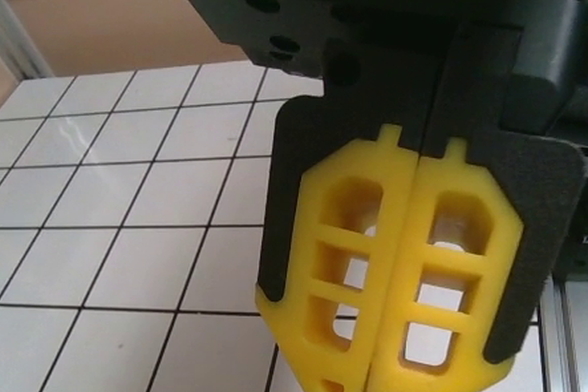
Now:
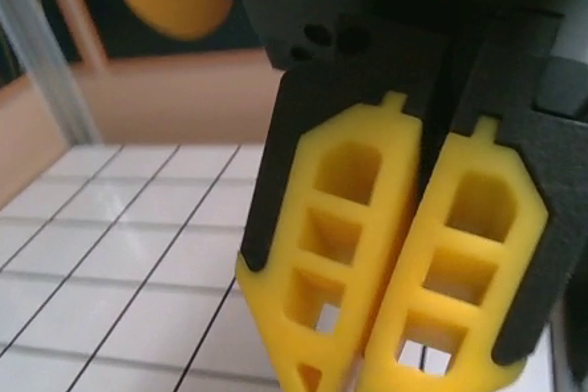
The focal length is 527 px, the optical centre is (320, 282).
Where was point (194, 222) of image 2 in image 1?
[165, 153]
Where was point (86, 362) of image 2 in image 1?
[78, 310]
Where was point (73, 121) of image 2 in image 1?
[16, 52]
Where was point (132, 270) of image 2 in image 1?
[107, 212]
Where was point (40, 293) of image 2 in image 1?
[17, 245]
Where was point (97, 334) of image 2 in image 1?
[83, 282]
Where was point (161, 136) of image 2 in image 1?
[114, 59]
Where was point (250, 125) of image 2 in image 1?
[208, 39]
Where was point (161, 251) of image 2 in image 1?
[134, 190]
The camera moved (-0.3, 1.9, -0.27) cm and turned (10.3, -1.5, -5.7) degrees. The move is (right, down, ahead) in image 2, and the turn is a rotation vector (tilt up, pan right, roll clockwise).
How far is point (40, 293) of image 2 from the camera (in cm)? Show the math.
In image 1: (17, 245)
Lens distortion: small
Without the rotation = (17, 245) rotated by (-10.3, 1.5, 5.7) degrees = (36, 311)
Parallax in y = 311 - 293 = 18 px
Pixels from centre = 311 - 282 = 29 px
Depth = (focal length × move down - pixels from centre × move ahead) / parallax = (527 × 1.9 - 29 × (-0.27)) / 18 = (1001.3 - (-7.83)) / 18 = 1009.13 / 18 = 56.1 cm
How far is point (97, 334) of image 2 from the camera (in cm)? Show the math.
In image 1: (83, 282)
Lens distortion: small
Without the rotation = (83, 282) rotated by (-10.3, 1.5, 5.7) degrees = (93, 354)
Parallax in y = 354 - 334 = 20 px
Pixels from centre = 354 - 282 = 72 px
Depth = (focal length × move down - pixels from centre × move ahead) / parallax = (527 × 1.9 - 72 × (-0.27)) / 20 = (1001.3 - (-19.44)) / 20 = 1020.74 / 20 = 51.0 cm
